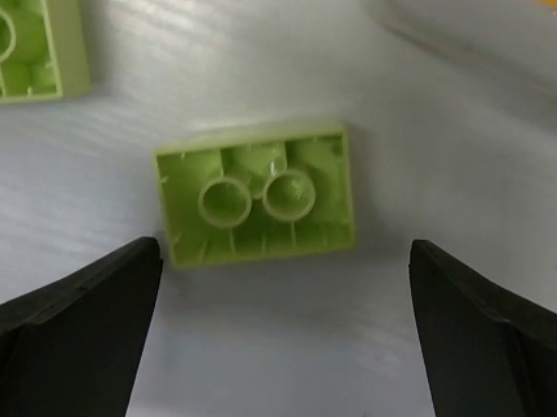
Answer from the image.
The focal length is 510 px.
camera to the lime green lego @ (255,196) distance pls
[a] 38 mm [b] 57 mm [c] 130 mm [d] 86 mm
c
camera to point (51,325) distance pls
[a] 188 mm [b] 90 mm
b
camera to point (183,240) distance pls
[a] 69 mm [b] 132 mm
b
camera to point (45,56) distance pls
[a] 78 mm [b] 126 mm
b
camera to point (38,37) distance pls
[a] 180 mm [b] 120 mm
b
